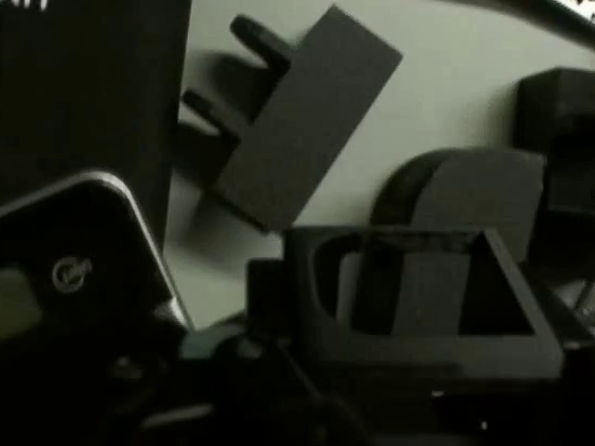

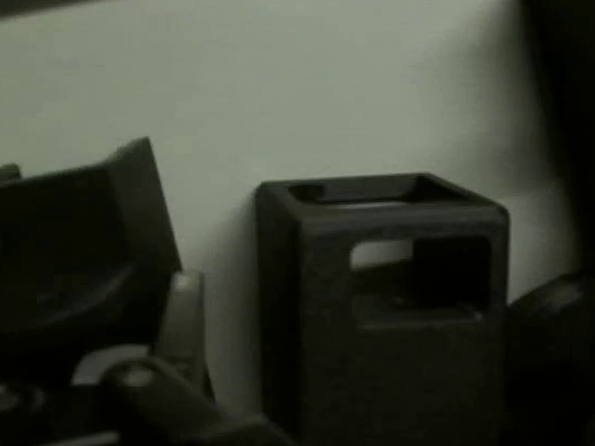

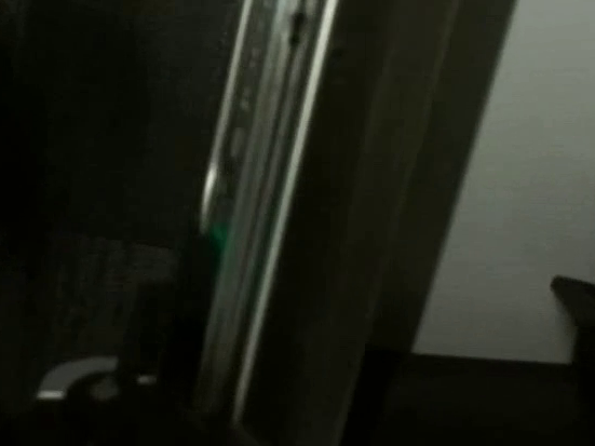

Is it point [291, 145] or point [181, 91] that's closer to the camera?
Point [291, 145].
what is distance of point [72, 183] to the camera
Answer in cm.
98.5 cm.
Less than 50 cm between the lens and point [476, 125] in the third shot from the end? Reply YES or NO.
YES.
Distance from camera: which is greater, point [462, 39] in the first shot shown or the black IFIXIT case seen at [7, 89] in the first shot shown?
Point [462, 39] in the first shot shown.
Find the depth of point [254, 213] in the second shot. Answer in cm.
19.7 cm.
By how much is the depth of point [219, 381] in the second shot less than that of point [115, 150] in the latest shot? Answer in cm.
78.1 cm.
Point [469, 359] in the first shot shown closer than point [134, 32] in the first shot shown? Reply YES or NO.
YES.
